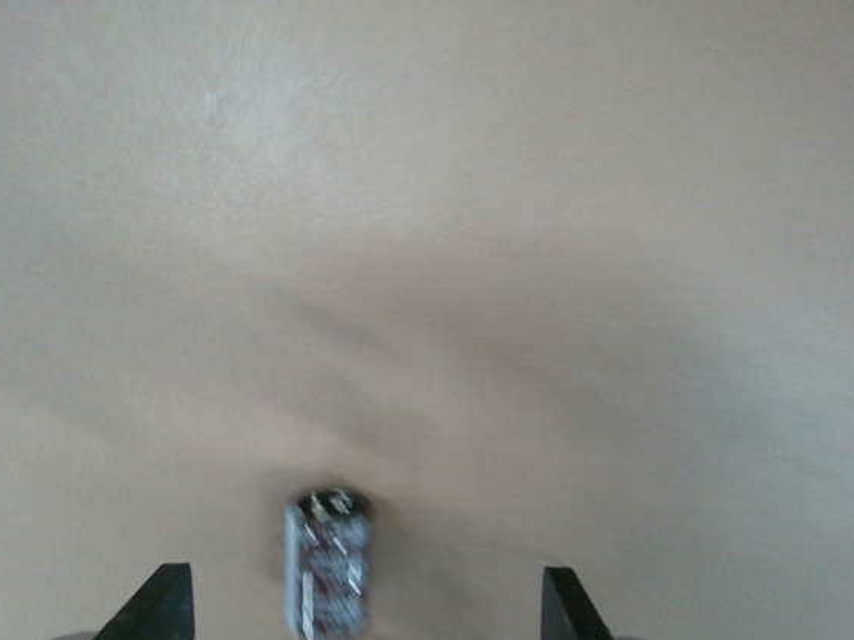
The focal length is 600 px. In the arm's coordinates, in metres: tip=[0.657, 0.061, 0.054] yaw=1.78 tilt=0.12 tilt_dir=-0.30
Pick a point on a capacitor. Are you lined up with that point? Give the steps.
Capacitor: at (328, 565)
Going straight down, the gripper lands at: (385, 512)
Gap right in the picture ≈ -0.019 m
Gap up in the picture ≈ -0.010 m
Picture right, in the arm's axes = (cos(yaw), sin(yaw)) = (cos(1.78), sin(1.78)) = (-0.208, 0.978)
Picture up, in the arm's axes = (-sin(yaw), cos(yaw)) = (-0.978, -0.208)
Move = gap right × picture right + gap up × picture up = -0.019 × (-0.208, 0.978) + (-0.010) × (-0.978, -0.208) = (0.014, -0.017) m
Goal = tip + move = (0.657, 0.061) + (0.014, -0.017) = (0.671, 0.044) m
Distance to move = √(0.014² + (-0.017)²) = 0.022 m
Lined up (within 0.02 m)? 0.022 ≥ 0.02, so no
